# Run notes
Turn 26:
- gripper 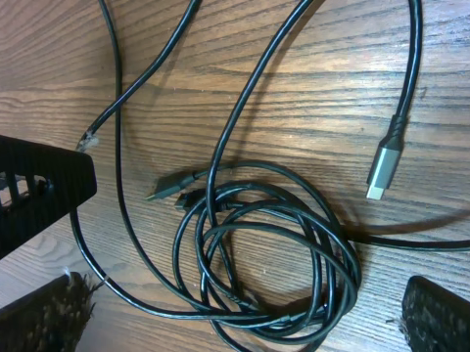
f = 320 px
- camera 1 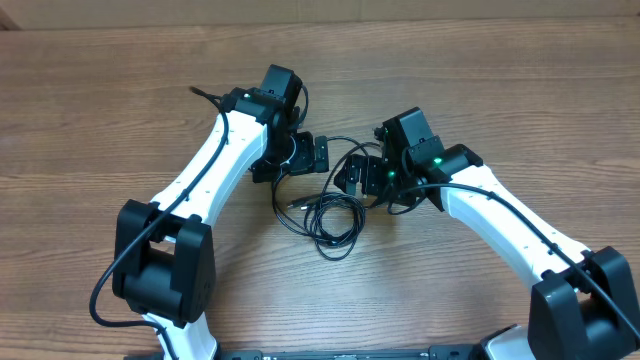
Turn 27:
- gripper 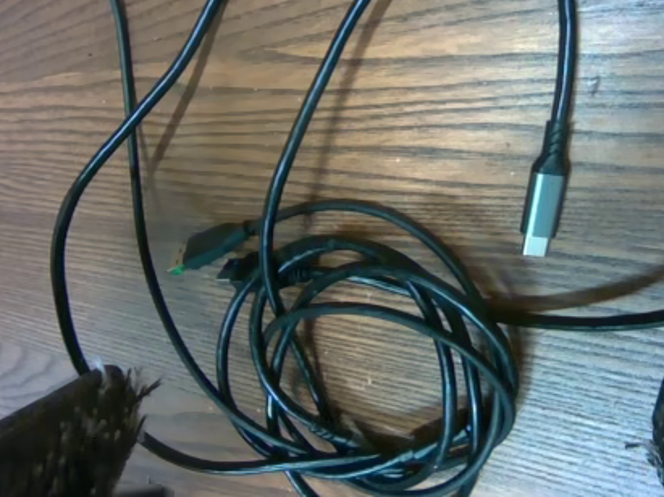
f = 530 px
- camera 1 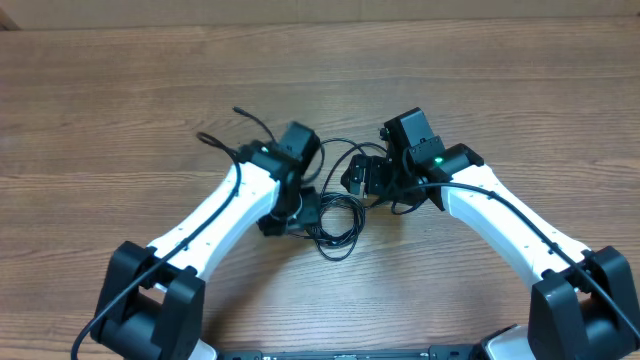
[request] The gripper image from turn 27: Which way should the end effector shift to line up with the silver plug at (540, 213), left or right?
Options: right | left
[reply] right
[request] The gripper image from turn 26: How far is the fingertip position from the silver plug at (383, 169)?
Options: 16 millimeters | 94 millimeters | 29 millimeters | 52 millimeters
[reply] 94 millimeters
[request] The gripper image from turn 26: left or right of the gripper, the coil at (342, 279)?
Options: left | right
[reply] right
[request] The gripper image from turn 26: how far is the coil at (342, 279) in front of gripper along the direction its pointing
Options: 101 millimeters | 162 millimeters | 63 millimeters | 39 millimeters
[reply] 63 millimeters
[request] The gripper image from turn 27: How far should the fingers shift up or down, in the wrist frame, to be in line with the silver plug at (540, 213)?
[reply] Up by 2 millimeters.
